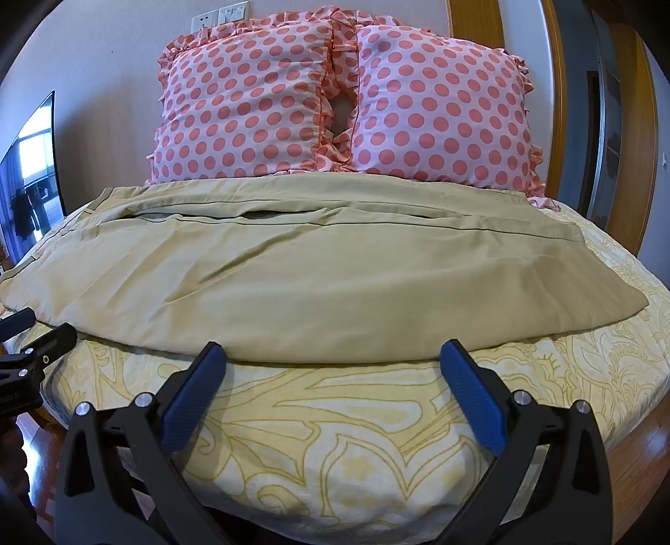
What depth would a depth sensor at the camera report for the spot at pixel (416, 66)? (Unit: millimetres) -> 343 mm.
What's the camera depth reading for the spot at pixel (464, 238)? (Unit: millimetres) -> 229 mm.
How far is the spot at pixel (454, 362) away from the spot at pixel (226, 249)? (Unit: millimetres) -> 192 mm.
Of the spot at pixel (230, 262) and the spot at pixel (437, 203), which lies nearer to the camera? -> The spot at pixel (230, 262).
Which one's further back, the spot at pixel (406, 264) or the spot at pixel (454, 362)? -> The spot at pixel (406, 264).
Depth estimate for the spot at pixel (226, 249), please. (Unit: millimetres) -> 209 mm.
